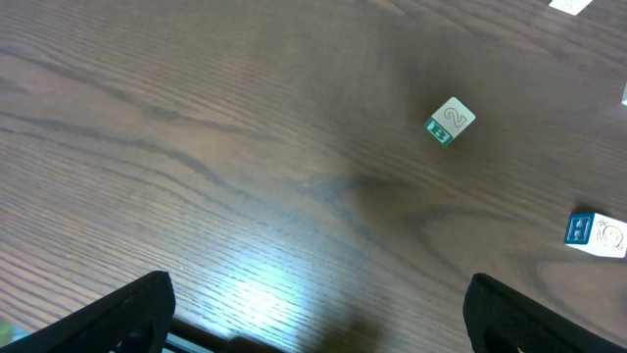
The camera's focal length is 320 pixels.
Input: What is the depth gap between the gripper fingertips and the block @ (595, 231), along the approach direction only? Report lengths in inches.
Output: ~6.0 inches
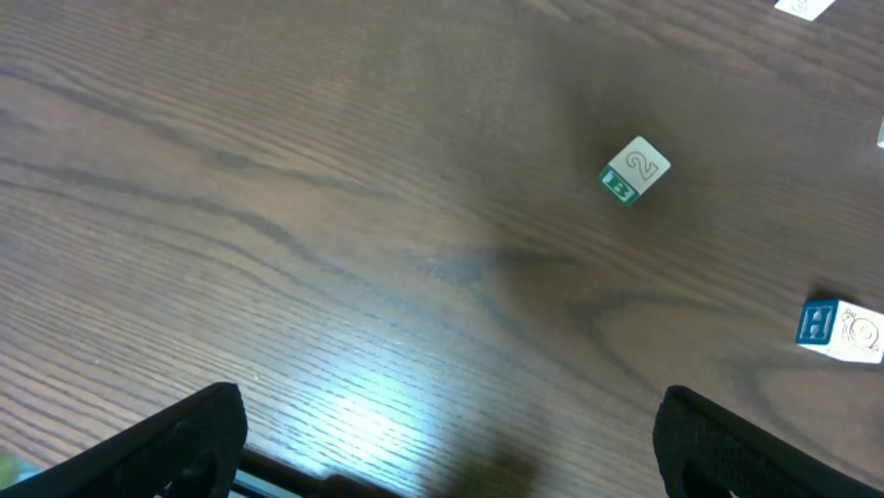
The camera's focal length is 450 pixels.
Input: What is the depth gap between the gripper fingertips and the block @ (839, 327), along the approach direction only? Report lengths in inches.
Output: ~6.0 inches
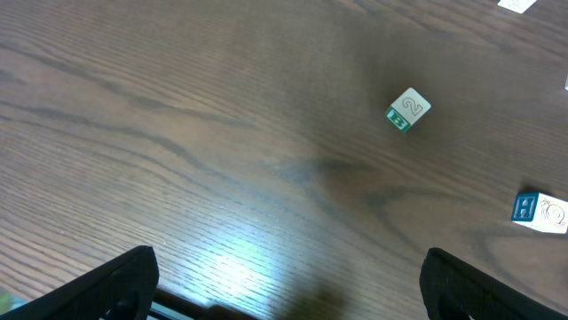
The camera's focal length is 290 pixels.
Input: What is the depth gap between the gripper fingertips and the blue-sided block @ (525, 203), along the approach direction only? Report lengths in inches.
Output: ~6.6 inches
